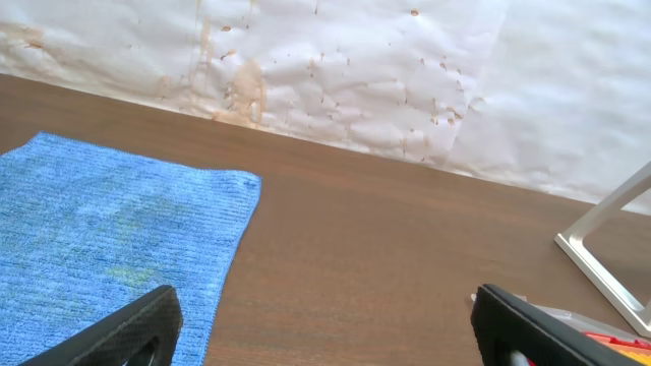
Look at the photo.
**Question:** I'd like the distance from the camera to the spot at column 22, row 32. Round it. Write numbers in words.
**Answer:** twenty-one inches

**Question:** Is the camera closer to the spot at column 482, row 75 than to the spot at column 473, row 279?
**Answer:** no

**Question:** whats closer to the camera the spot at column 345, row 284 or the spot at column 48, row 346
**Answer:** the spot at column 48, row 346

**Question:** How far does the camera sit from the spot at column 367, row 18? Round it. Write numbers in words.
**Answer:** twenty inches

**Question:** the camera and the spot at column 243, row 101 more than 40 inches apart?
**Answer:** no

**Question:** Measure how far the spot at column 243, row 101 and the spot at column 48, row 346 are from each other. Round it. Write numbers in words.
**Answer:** seventeen inches

